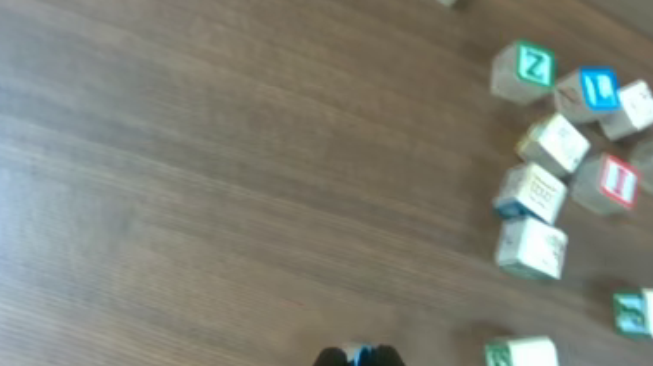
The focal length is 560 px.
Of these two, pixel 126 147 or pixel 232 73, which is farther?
pixel 232 73

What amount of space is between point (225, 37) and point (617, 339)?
0.328 meters

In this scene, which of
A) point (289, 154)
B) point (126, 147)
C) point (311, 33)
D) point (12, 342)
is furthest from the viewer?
point (311, 33)

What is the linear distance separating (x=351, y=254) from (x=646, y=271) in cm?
22.3

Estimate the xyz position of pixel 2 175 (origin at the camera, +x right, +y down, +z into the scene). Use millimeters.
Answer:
(-167, -4, 300)

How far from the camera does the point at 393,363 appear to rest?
0.084 metres

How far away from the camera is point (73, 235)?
30.2 centimetres

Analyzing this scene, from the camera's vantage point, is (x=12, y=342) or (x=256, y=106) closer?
(x=12, y=342)

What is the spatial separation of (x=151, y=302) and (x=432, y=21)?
0.852ft

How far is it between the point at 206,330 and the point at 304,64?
0.561 ft

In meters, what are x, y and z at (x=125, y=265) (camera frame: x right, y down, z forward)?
(-0.106, 0.043, 0.305)

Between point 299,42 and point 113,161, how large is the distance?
13.5cm

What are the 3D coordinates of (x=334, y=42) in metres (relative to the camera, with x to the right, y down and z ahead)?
(0.006, -0.092, 0.368)

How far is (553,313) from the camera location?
1.192 ft

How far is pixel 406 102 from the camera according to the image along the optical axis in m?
0.371

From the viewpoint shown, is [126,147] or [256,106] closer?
[126,147]

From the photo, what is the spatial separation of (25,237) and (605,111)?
0.365m

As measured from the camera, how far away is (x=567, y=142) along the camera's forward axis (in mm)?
363

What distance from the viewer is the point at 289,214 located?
0.334m

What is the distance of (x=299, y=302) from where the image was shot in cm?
32.4

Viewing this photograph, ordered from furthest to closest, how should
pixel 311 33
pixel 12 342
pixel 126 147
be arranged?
pixel 311 33, pixel 126 147, pixel 12 342

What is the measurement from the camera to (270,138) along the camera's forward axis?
342 millimetres

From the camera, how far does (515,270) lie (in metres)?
0.354
